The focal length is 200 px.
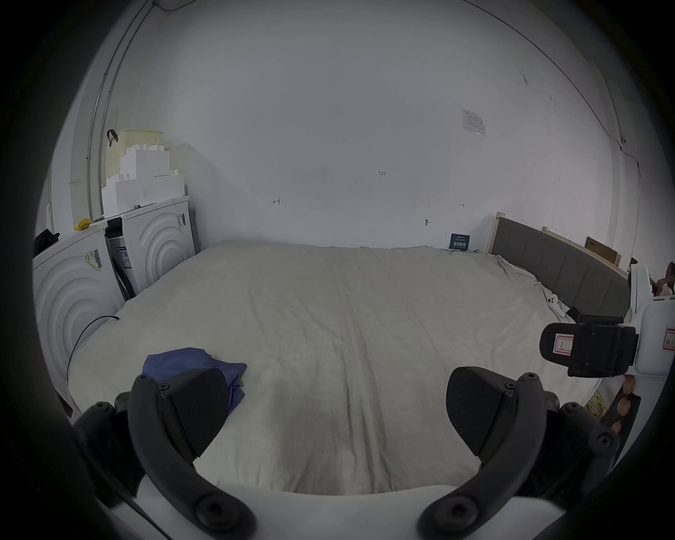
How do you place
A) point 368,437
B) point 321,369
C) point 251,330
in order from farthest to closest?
point 251,330, point 321,369, point 368,437

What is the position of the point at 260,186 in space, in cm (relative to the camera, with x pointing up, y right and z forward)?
(53.1, -48.7, 112.8)

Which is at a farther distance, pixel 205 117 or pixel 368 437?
pixel 205 117

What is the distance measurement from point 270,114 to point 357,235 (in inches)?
38.29

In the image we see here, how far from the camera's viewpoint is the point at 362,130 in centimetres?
100.9

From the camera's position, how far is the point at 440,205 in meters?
1.201

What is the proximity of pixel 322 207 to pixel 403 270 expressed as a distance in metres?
0.629

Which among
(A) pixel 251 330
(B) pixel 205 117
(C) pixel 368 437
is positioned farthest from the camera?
(B) pixel 205 117

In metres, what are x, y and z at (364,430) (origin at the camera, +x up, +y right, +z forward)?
(-0.284, 0.047, 0.279)

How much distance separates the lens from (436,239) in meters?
1.296

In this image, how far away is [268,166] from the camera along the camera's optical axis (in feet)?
3.543

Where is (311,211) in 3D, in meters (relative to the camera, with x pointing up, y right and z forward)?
(0.368, -0.166, 1.206)

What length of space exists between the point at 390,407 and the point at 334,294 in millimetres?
426

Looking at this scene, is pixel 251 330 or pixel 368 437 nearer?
pixel 368 437

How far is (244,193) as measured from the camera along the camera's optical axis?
1.139 metres

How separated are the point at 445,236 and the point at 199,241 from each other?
180.4 cm

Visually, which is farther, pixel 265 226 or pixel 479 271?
pixel 265 226

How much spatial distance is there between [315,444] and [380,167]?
129.6cm

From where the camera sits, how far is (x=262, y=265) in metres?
0.870

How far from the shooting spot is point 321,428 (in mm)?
280

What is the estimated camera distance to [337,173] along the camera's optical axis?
1.115 meters

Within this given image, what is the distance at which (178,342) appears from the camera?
1.319 feet

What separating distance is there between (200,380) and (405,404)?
0.395 meters
